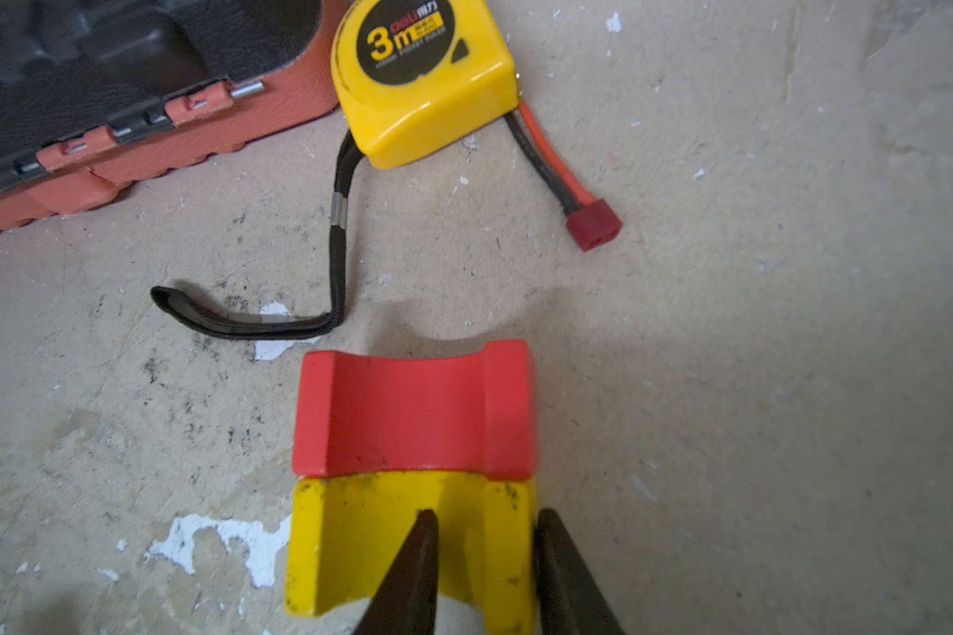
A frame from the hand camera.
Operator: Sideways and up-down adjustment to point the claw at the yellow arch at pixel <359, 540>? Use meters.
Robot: Left 0.032 m / down 0.004 m.
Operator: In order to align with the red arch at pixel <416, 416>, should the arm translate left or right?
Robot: Left.
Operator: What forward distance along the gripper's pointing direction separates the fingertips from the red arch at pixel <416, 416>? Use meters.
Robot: 0.018 m.
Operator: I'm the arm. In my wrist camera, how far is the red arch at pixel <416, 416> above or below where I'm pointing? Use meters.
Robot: Up 0.021 m.
